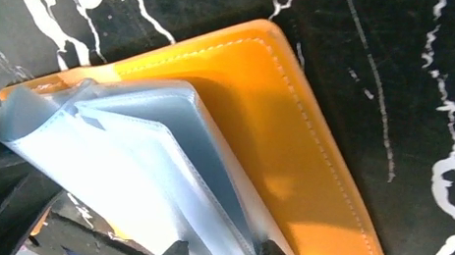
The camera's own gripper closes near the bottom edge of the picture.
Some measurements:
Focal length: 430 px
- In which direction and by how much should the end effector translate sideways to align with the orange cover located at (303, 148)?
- 23 millimeters to the right
